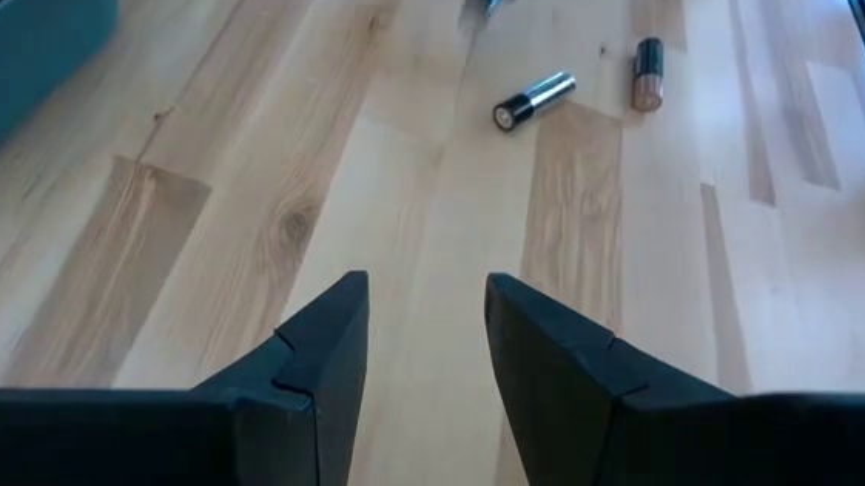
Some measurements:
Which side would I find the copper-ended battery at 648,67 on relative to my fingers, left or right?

right

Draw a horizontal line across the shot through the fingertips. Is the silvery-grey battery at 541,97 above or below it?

above

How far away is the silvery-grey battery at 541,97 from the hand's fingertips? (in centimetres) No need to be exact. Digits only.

17

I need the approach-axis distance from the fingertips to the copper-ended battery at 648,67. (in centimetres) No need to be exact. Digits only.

19

